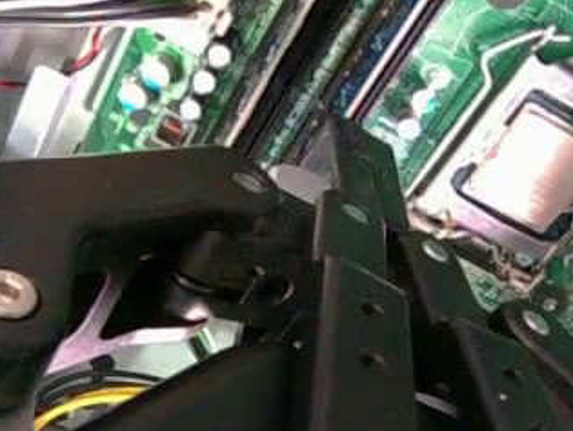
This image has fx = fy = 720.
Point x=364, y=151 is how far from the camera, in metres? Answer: 0.158 m
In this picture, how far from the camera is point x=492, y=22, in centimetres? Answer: 19.0 cm
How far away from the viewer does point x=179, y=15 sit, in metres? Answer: 0.163 m
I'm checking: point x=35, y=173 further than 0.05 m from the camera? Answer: Yes
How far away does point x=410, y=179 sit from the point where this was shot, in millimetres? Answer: 216 mm
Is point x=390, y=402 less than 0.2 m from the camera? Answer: Yes
